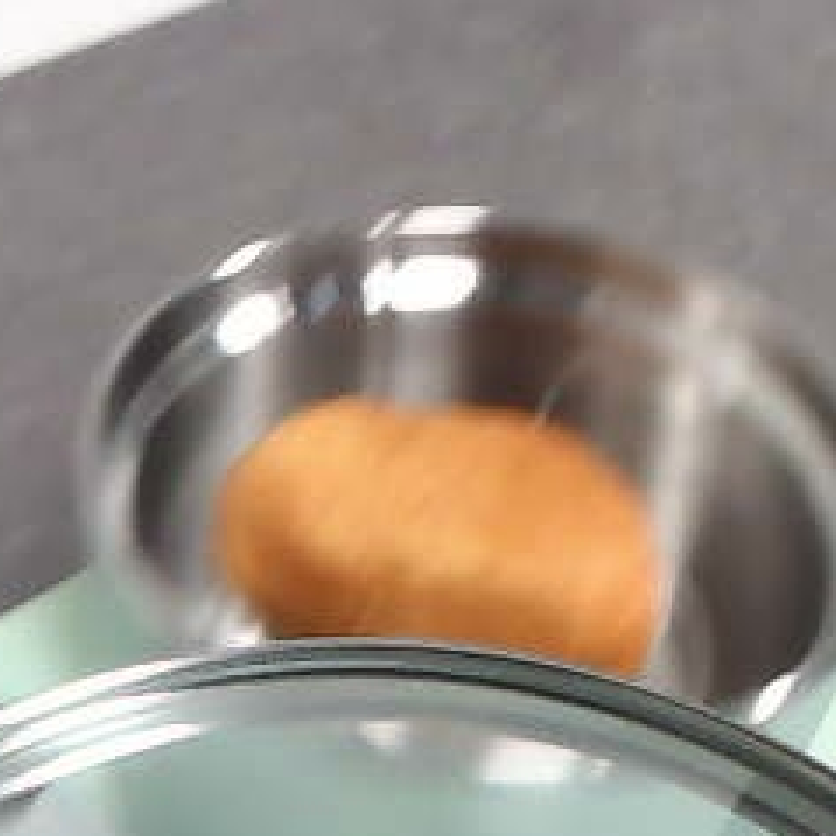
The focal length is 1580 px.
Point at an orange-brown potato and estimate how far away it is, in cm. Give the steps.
Pixel: (473, 526)
Edge pixels: (222, 502), (656, 552)
Size in pixels = sqrt((656 - 222)**2 + (552 - 502)**2) = 437 px
True size ~ 8.7 cm
Depth = focal length * true size / size in pixels = 1580 * 8.7 / 437 = 31.5 cm
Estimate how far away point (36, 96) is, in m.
0.676
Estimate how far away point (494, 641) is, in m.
0.298
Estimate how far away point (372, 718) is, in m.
0.184
